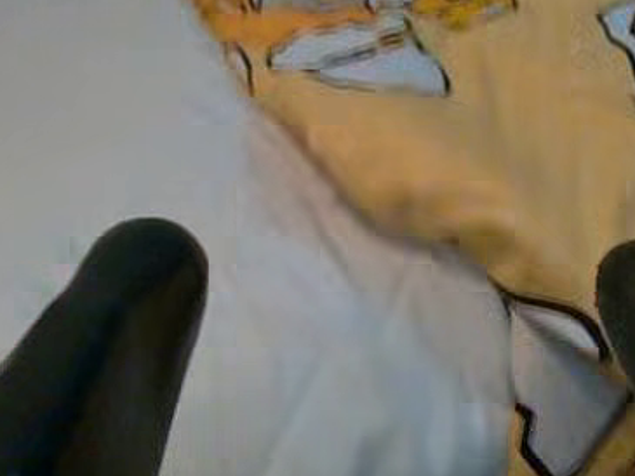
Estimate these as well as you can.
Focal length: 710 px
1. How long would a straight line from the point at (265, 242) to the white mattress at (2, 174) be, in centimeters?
24.8 cm
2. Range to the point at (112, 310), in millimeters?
78 mm
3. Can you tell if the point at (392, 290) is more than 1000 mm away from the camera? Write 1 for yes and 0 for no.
0
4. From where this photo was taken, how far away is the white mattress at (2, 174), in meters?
0.551 m
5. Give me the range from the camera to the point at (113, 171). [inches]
20.8 in
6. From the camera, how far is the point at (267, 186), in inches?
18.8 in
